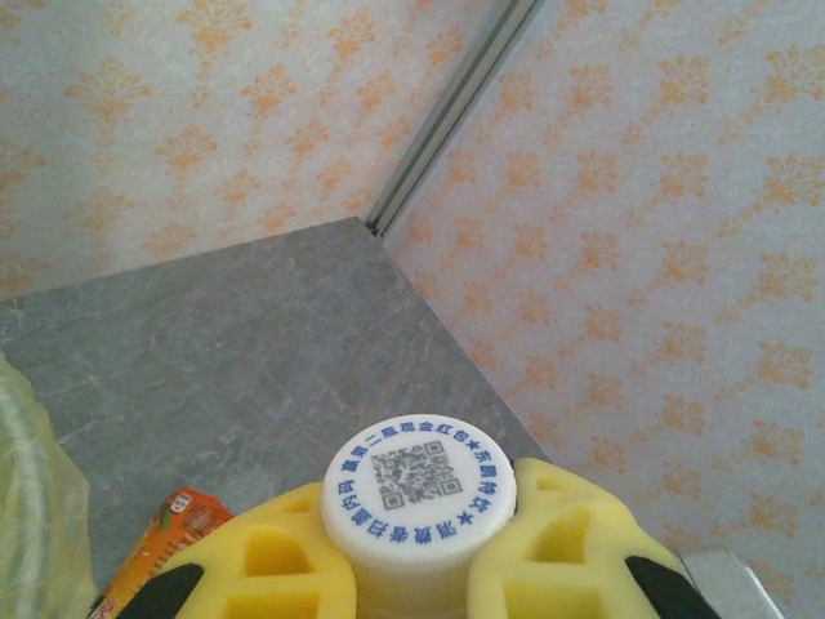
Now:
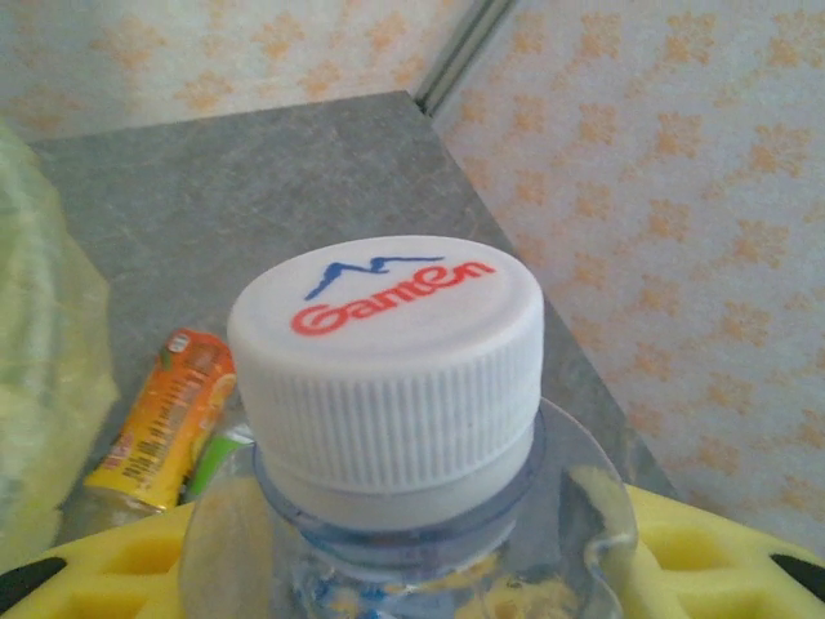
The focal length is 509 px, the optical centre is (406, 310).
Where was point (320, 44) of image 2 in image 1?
[276, 190]
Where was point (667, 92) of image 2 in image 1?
[586, 215]
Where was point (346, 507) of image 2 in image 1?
out of view
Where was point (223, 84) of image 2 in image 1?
[187, 231]
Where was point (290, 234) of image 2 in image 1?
[254, 364]
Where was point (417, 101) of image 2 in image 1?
[368, 224]
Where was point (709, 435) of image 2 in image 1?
[672, 523]
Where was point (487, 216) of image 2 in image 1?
[441, 326]
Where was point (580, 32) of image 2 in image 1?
[506, 166]
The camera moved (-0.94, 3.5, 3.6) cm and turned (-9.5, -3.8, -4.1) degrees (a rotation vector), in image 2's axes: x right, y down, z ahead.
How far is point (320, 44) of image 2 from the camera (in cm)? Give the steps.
In image 1: (276, 190)
Lens distortion: small
Corrected for the turn = (276, 190) rotated by (9.5, 3.8, 4.1) degrees = (318, 91)
Parallax in y = 91 - 44 = 47 px
Pixels from centre = 91 - 310 = -219 px
Depth = (focal length · move down - pixels from centre · move ahead) / parallax = (509 · 3.5 - (-219) · 3.6) / 47 = (1781.5 - (-788.4)) / 47 = 2569.9 / 47 = 54.7 cm
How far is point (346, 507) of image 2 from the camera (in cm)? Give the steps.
In image 1: out of view, so can't triangulate
Estimated depth ≈ 6.3 cm
